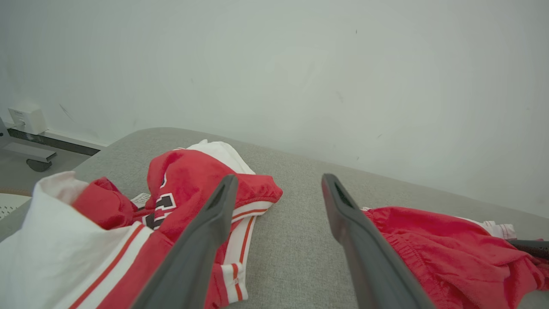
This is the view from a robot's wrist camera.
Camera-to-spot at x=121, y=99 range? 25.4 inches
Determine whether the spot at x=80, y=177 or the spot at x=122, y=281 is closer to the camera. the spot at x=122, y=281
Along the viewing direction, how far away is the spot at x=315, y=214? 10.8 inches
From the camera, how far is the spot at x=329, y=267? 8.5 inches
10 inches: is the spot at x=77, y=121 farther than that from the camera? yep
The spot at x=77, y=121 to the spot at x=123, y=213, how far? 32.4 inches
What's the camera depth reading for the spot at x=123, y=213? 6.1 inches
